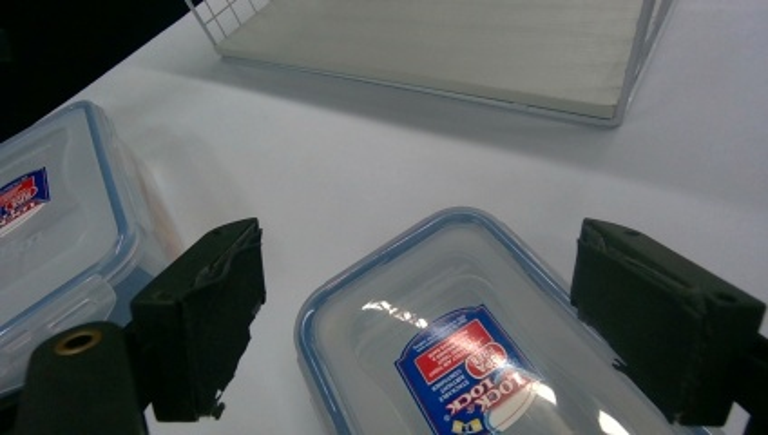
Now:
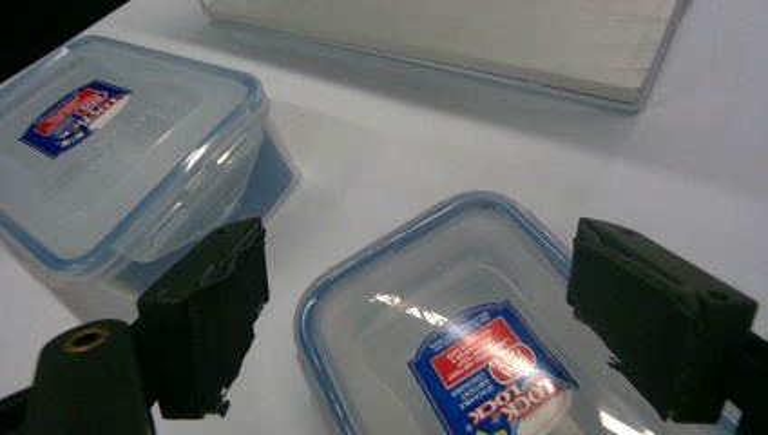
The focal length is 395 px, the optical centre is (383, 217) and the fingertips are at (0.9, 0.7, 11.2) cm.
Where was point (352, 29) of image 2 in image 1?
[350, 60]
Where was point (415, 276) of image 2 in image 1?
[402, 285]
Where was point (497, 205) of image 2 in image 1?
[476, 220]
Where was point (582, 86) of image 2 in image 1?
[562, 104]
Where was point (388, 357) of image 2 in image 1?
[377, 358]
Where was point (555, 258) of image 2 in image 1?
[526, 265]
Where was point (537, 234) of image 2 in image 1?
[512, 246]
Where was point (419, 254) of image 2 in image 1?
[405, 266]
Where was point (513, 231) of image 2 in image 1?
[491, 243]
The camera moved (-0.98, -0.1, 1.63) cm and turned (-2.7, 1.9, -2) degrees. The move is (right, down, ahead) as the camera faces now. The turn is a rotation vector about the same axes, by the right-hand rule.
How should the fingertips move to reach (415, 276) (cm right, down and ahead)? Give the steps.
Same point in image 1: (402, 285)
Lens distortion: small
Corrected for the turn = (402, 285) rotated by (2.7, -1.9, 2) degrees = (387, 266)
Shift in x = 387 − 415 = -28 px
Pixels from centre = 387 − 383 = 4 px
Depth = (focal length × move right − pixels from centre × move ahead) ÷ shift = (395 × (-0.98) − 4 × 1.63) ÷ (-28) = (-387.1 − 6.52) ÷ (-28) = -393.62 ÷ (-28) = 14.1 cm
Right of the camera = (x − centre x) × depth ÷ focal length = (415 − 383) × 14.1 ÷ 395 = 1.1 cm
Down from the camera = (y − centre y) × depth ÷ focal length = (276 − 217) × 14.1 ÷ 395 = 2.1 cm
Offset = (right, down, depth) − fingertips = (1.1, 2.1, 14.1) − (0.9, 0.7, 11.2) = (0.2, 1.4, 2.9) cm
Between the fingers? no
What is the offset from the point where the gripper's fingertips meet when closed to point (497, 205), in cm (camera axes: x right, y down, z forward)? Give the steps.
Same point in image 1: (476, 220)
Lens distortion: small
Corrected for the turn = (476, 220) rotated by (2.7, -1.9, 2) degrees = (462, 204)
Shift in x = 462 − 497 = -35 px
Pixels from centre = 462 − 383 = 79 px
Depth = (focal length × move right − pixels from centre × move ahead) ÷ shift = (395 × (-0.98) − 79 × 1.63) ÷ (-35) = (-387.1 − 128.77) ÷ (-35) = -515.87 ÷ (-35) = 14.7 cm
Right of the camera = (x − centre x) × depth ÷ focal length = (497 − 383) × 14.7 ÷ 395 = 4.2 cm
Down from the camera = (y − centre y) × depth ÷ focal length = (205 − 217) × 14.7 ÷ 395 = -0.4 cm
Offset = (right, down, depth) − fingertips = (4.2, -0.4, 14.7) − (0.9, 0.7, 11.2) = (3.3, -1.1, 3.5) cm
Between the fingers? no
